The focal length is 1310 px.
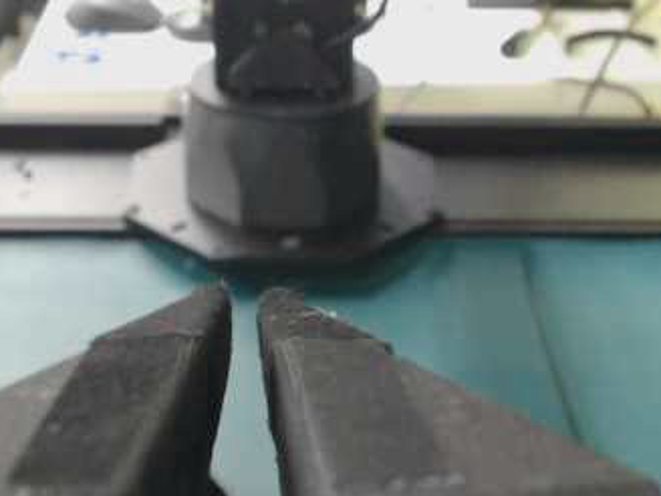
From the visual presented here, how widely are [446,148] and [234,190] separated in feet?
0.754

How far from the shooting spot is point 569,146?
0.948 m

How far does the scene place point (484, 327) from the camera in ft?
2.377

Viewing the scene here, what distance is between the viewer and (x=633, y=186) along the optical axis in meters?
0.890

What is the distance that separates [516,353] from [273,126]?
0.605ft

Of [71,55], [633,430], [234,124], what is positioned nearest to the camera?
[633,430]

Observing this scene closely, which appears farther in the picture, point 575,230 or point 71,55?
point 71,55

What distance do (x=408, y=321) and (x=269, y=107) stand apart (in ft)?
0.467

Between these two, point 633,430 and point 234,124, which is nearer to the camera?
point 633,430

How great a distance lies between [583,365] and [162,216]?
273 mm

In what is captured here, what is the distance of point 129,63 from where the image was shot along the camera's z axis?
118.3 cm

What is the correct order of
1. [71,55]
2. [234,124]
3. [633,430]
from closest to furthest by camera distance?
[633,430]
[234,124]
[71,55]

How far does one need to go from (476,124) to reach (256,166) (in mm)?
247

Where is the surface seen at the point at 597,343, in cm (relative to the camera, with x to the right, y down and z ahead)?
(14.4, 5.2, 71.1)

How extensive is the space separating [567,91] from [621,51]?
107 millimetres

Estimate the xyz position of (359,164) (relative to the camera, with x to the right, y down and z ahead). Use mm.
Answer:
(17, -49, 774)

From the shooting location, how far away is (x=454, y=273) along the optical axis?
30.65 inches

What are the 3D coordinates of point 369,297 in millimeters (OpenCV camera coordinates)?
(23, 28, 753)

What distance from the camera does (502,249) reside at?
805mm

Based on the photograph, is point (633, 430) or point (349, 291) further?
point (349, 291)

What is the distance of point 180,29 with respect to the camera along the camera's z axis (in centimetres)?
124.7

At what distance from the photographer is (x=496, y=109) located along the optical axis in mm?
1121

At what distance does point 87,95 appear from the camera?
44.50 inches
